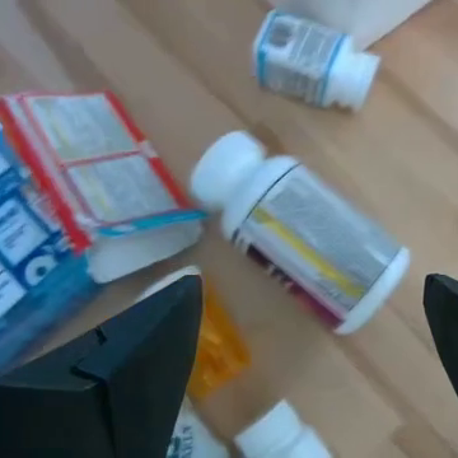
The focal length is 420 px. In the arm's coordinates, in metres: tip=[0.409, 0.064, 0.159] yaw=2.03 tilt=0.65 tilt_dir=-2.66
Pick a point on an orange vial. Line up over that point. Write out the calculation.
Orange vial: at (210, 356)
Where the gripper would land: (305, 331)
Offset right in the image ≈ -0.057 m
Offset up in the image ≈ -0.015 m
Image right, in the arm's axes = (cos(yaw), sin(yaw)) = (cos(2.03), sin(2.03)) = (-0.443, 0.896)
Image up, in the arm's axes = (-sin(yaw), cos(yaw)) = (-0.896, -0.443)
Move = offset right × image right + offset up × image up = -0.057 × (-0.443, 0.896) + (-0.015) × (-0.896, -0.443) = (0.039, -0.044) m
Target = tip + move = (0.409, 0.064) + (0.039, -0.044) = (0.448, 0.020) m
Length of the move = √(0.039² + (-0.044)²) = 0.059 m
Already lined up (within 0.02 m)? 0.059 ≥ 0.02, so no
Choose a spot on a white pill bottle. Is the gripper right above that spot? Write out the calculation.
White pill bottle: at (300, 242)
Where the gripper would land: (305, 331)
Offset right in the image ≈ -0.004 m
Offset up in the image ≈ 0.044 m
Image right, in the arm's axes = (cos(yaw), sin(yaw)) = (cos(2.03), sin(2.03)) = (-0.443, 0.896)
Image up, in the arm's axes = (-sin(yaw), cos(yaw)) = (-0.896, -0.443)
Move = offset right × image right + offset up × image up = -0.004 × (-0.443, 0.896) + 0.044 × (-0.896, -0.443) = (-0.038, -0.023) m
Target = tip + move = (0.409, 0.064) + (-0.038, -0.023) = (0.371, 0.041) m
Length of the move = √((-0.038)² + (-0.023)²) = 0.044 m
Lined up (within 0.02 m)? 0.044 ≥ 0.02, so no
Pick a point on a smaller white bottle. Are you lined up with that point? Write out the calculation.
Smaller white bottle: at (313, 57)
Where the gripper would land: (305, 331)
Offset right in the image ≈ 0.006 m
Offset up in the image ≈ 0.171 m
Image right, in the arm's axes = (cos(yaw), sin(yaw)) = (cos(2.03), sin(2.03)) = (-0.443, 0.896)
Image up, in the arm's axes = (-sin(yaw), cos(yaw)) = (-0.896, -0.443)
Move = offset right × image right + offset up × image up = 0.006 × (-0.443, 0.896) + 0.171 × (-0.896, -0.443) = (-0.156, -0.070) m
Target = tip + move = (0.409, 0.064) + (-0.156, -0.070) = (0.253, -0.006) m
Length of the move = √((-0.156)² + (-0.070)²) = 0.171 m
Lined up (within 0.02 m)? 0.171 ≥ 0.02, so no
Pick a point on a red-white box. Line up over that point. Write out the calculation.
Red-white box: at (98, 152)
Where the gripper would land: (305, 331)
Offset right in the image ≈ -0.128 m
Offset up in the image ≈ 0.106 m
Image right, in the arm's axes = (cos(yaw), sin(yaw)) = (cos(2.03), sin(2.03)) = (-0.443, 0.896)
Image up, in the arm's axes = (-sin(yaw), cos(yaw)) = (-0.896, -0.443)
Move = offset right × image right + offset up × image up = -0.128 × (-0.443, 0.896) + 0.106 × (-0.896, -0.443) = (-0.038, -0.162) m
Target = tip + move = (0.409, 0.064) + (-0.038, -0.162) = (0.371, -0.098) m
Length of the move = √((-0.038)² + (-0.162)²) = 0.166 m
Already lined up (within 0.02 m)? 0.166 ≥ 0.02, so no
